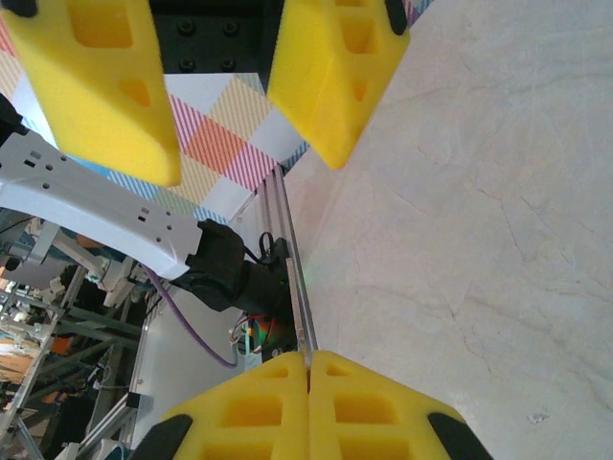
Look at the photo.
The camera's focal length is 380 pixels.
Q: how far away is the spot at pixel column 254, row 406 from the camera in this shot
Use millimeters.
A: 72
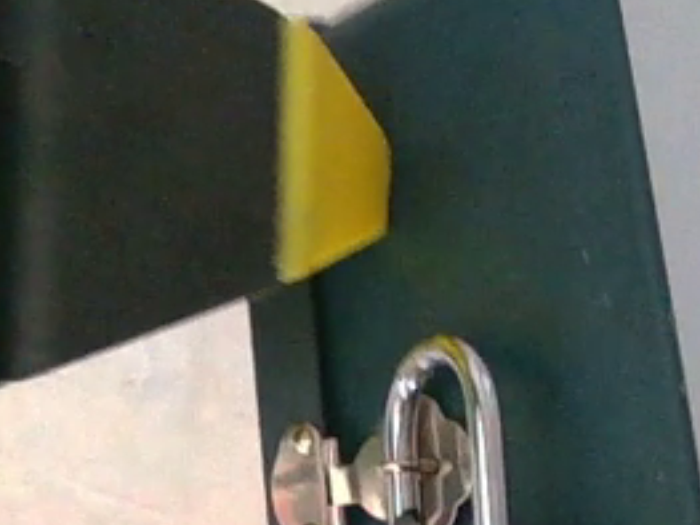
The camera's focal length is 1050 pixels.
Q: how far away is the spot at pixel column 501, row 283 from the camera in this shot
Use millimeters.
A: 156
